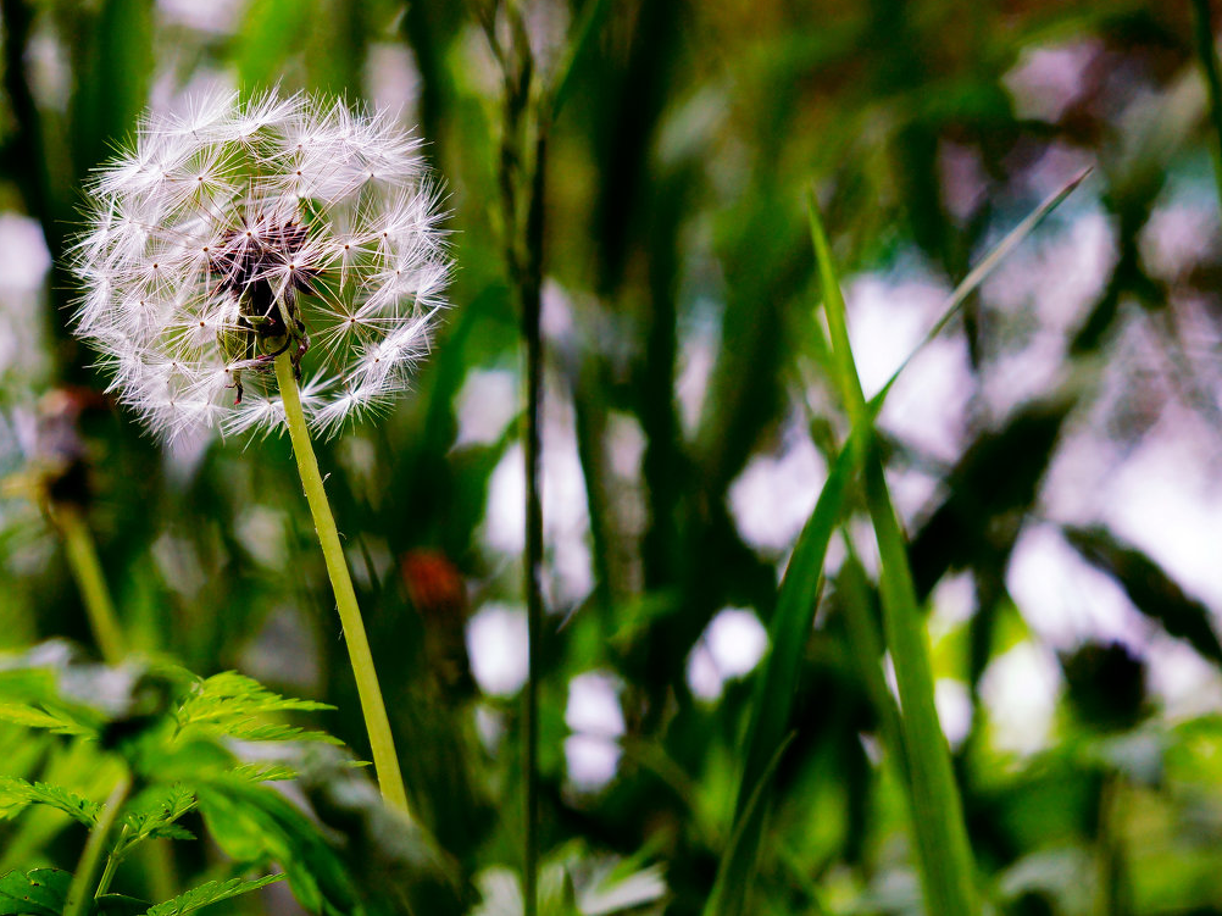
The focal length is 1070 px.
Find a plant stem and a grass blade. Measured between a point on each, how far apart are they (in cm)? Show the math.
Plant stem: at (343, 595), depth: about 10.6 cm
Grass blade: at (976, 279), depth: about 12.3 cm
Difference in the image plane: about 7.8 cm
Depth difference = 12.3 - 10.6 = 1.7 cm
Distance = sqrt(difference in the image plane^2 + depth difference^2) = sqrt(7.8^2 + 1.7^2) = 8.0 cm
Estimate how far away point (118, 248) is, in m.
0.146
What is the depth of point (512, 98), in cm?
11.2
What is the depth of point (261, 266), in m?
0.121
